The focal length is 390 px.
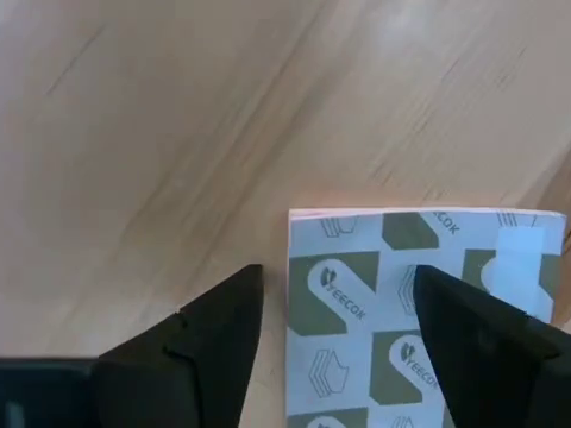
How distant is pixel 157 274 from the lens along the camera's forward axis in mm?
107

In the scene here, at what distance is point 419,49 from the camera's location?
0.317 feet

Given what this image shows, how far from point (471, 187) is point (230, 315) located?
0.250 ft

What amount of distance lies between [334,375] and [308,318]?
0.85 inches

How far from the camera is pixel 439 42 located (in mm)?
97

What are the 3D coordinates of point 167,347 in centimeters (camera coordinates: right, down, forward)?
(-1.9, 2.1, 6.3)

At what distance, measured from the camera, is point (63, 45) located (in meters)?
0.092

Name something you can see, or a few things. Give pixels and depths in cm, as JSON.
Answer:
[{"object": "printed wrapper", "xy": [390, 312], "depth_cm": 11.2}]

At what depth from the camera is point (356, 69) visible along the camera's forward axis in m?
0.097

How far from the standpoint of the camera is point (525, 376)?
0.189 ft

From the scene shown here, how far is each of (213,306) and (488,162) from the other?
3.29 inches

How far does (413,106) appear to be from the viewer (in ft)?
0.328

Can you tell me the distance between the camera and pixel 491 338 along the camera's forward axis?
6.6cm

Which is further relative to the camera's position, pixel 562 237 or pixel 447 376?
pixel 562 237

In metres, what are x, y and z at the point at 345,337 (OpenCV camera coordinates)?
(0.018, 0.037, 0.113)

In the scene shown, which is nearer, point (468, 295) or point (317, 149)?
point (468, 295)

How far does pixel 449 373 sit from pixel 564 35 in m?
0.093
